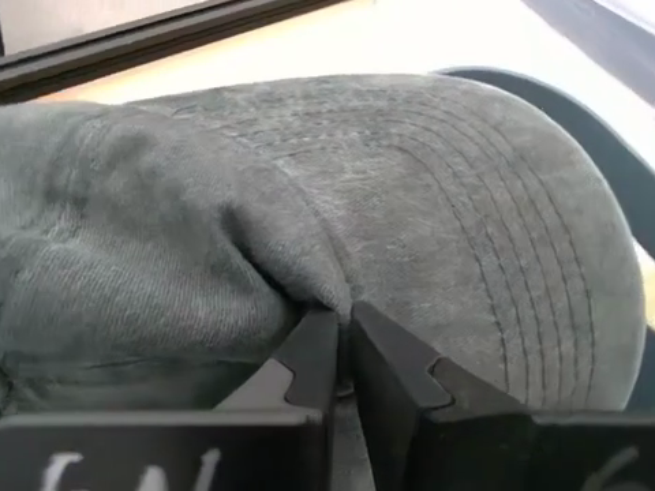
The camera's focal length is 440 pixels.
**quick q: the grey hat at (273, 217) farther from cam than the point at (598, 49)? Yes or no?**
No

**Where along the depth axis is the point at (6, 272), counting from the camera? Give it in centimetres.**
9.3 centimetres

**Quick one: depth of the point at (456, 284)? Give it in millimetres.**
119 millimetres

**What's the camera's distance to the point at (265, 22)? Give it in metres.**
0.308 metres

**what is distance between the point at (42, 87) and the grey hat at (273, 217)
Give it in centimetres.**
23.7 centimetres

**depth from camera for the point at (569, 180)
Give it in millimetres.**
133 millimetres

